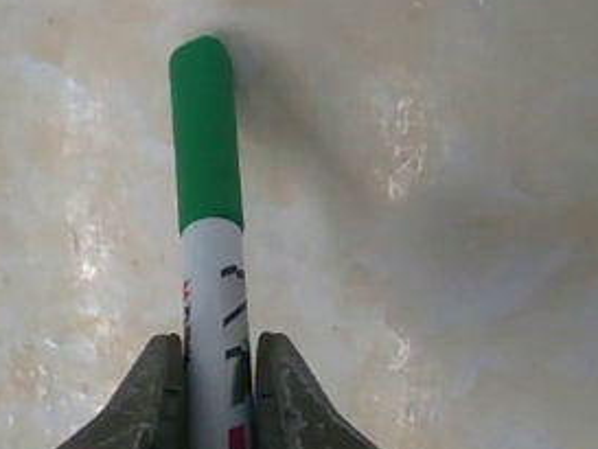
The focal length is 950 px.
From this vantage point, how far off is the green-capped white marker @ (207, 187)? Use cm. about 15.9 centimetres
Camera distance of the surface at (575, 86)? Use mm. about 162 millimetres
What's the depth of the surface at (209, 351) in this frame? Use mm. about 136 millimetres
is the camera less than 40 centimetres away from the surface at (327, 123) yes
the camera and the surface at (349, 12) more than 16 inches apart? no
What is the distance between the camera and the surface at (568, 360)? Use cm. about 17.1 centimetres
